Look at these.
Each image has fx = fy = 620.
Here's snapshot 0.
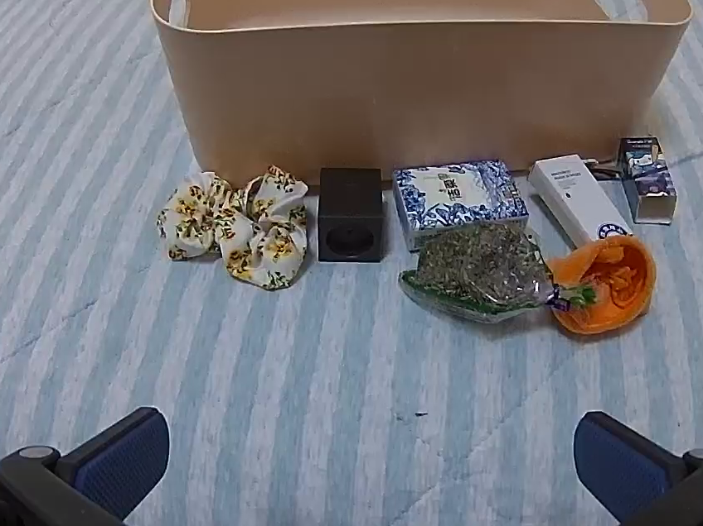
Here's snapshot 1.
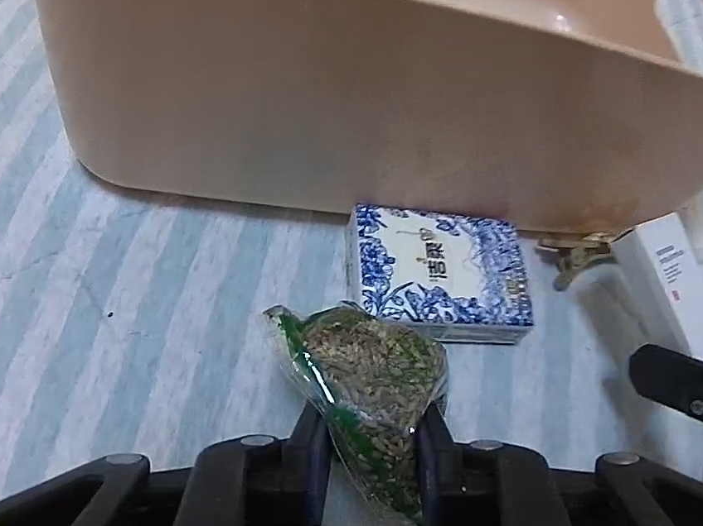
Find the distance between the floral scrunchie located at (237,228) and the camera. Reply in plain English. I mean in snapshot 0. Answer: The range from the camera to the floral scrunchie located at (237,228) is 30.1 cm.
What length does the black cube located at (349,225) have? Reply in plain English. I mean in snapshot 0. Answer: Along its longest axis, the black cube located at (349,225) measures 4.9 cm.
